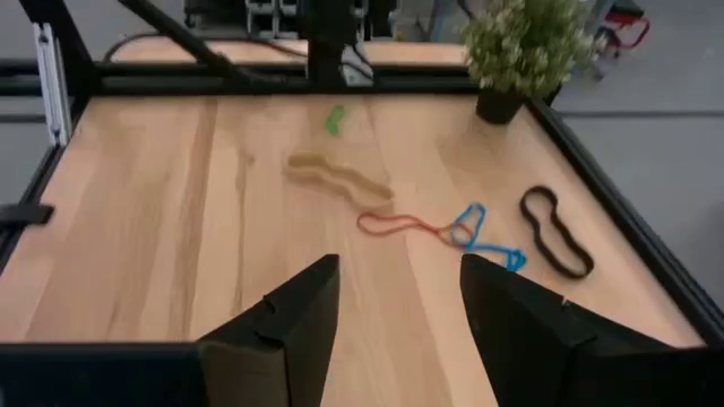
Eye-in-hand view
sensor-to-point (151, 268) distance (m): 0.382
sensor-to-point (14, 230) distance (m): 0.392
sensor-to-point (687, 318) distance (m): 0.410
